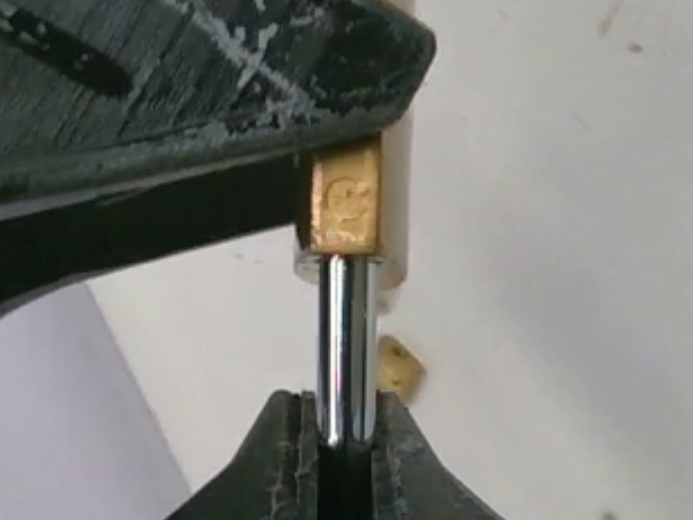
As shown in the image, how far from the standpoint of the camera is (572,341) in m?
0.382

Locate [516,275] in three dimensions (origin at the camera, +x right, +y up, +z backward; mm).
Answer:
(77, -7, -400)

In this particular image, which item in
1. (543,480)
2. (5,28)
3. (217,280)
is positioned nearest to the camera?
(5,28)

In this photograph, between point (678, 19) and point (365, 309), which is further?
point (678, 19)

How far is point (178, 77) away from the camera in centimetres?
10.0

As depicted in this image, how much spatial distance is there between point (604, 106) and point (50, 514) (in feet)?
1.617

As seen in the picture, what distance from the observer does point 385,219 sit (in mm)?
111

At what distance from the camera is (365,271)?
0.112 metres

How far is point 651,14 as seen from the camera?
33.2 cm

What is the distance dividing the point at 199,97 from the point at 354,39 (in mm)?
19

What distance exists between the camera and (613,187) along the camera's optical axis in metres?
0.355

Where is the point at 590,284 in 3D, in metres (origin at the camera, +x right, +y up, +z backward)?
(0.103, -0.011, -0.371)

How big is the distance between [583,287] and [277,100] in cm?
29.5

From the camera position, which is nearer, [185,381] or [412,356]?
[412,356]

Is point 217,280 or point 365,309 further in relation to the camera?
point 217,280

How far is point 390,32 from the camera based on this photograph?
0.102 meters

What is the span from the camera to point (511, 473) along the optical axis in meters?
0.420

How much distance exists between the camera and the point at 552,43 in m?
0.367

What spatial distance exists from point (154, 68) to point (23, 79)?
14 mm

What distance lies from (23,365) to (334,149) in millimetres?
652

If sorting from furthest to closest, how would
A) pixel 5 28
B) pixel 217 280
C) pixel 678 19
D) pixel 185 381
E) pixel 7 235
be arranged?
pixel 185 381
pixel 217 280
pixel 678 19
pixel 7 235
pixel 5 28

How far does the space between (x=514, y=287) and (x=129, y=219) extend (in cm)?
25.7

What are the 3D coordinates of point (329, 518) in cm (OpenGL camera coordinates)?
(-0.2, -3.3, -11.2)
